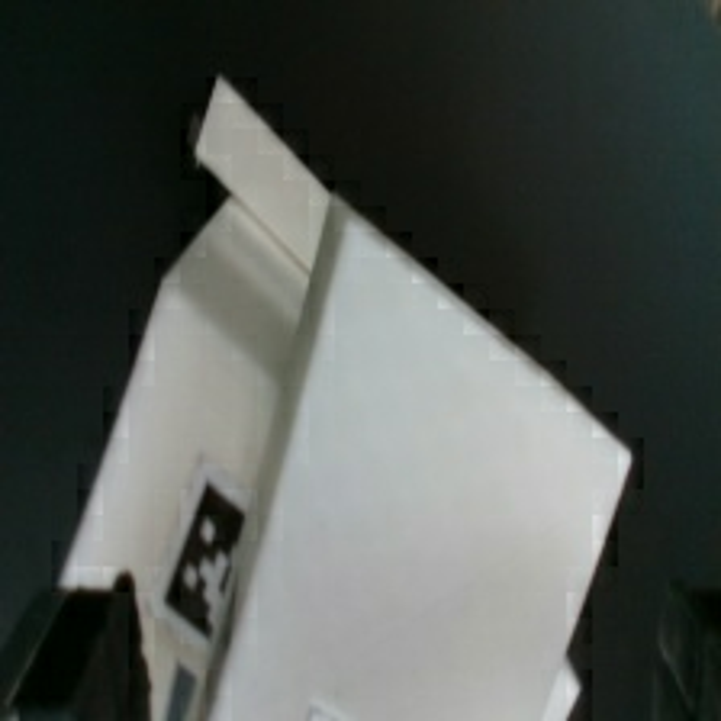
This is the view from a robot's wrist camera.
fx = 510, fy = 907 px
Okay, the spot at pixel <123, 127> versus the spot at pixel <249, 294>: which one's closer to the camera? the spot at pixel <249, 294>
how far is the point near <420, 452> from the spot at pixel <53, 432> in real life roughly 22 cm
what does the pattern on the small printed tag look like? It's a black square with a few blocky white cells inside and a white border.
How far away from the viewer does the point near <420, 452> sit? roughly 9 cm
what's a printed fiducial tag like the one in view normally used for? Visual tracking and pose estimation
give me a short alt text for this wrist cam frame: Open white box on a dark surface
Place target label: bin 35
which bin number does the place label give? Bin 35
Kindly provide the distance between the spot at pixel <519, 439> and the spot at pixel <249, 294>. roughly 8 cm
